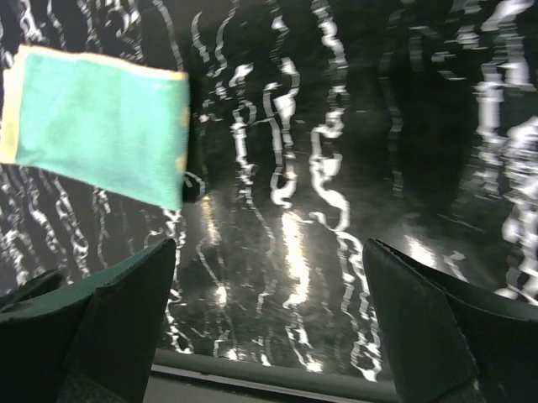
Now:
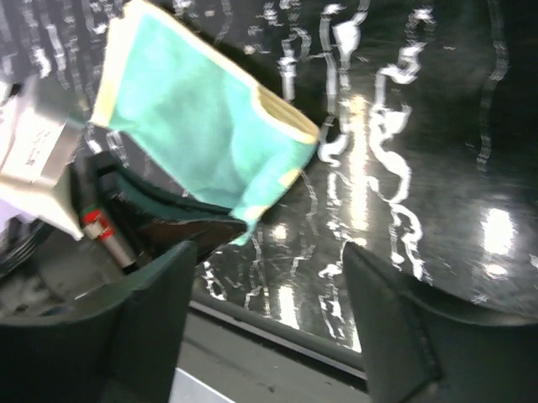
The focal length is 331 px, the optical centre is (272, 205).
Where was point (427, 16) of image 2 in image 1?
[342, 90]
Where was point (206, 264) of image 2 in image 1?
[170, 318]
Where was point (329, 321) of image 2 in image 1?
[298, 350]
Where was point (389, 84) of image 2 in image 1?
[322, 139]
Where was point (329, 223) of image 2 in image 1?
[287, 257]
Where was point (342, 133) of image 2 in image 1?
[290, 179]
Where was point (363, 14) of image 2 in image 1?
[296, 89]
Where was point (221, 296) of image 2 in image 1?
[188, 350]
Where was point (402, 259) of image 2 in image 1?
[352, 278]
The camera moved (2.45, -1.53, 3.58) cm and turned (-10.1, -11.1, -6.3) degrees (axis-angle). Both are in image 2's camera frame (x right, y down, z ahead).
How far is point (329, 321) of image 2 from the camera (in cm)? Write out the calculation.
Match in image 1: (298, 350)
Lens distortion: small
With the camera's turn undone = (298, 350) rotated by (10.1, 11.1, 6.3) degrees = (348, 293)
Shift in y = 293 - 321 = -28 px
Pixels from centre = 293 - 205 = 88 px
Depth = (focal length * move down - pixels from centre * move ahead) / shift = (331 * (-1.53) - 88 * 3.58) / (-28) = (-506.43 - 315.04) / (-28) = -821.47 / (-28) = 29.3 cm
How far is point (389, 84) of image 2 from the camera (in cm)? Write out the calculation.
Match in image 1: (322, 139)
Lens distortion: small
With the camera's turn undone = (322, 139) rotated by (10.1, 11.1, 6.3) degrees = (406, 80)
Shift in x = 406 - 389 = 17 px
Pixels from centre = 406 - 272 = 134 px
Depth = (focal length * move right - pixels from centre * move ahead) / shift = (331 * 2.45 - 134 * 3.58) / 17 = (810.95 - 479.72) / 17 = 331.23 / 17 = 19.5 cm
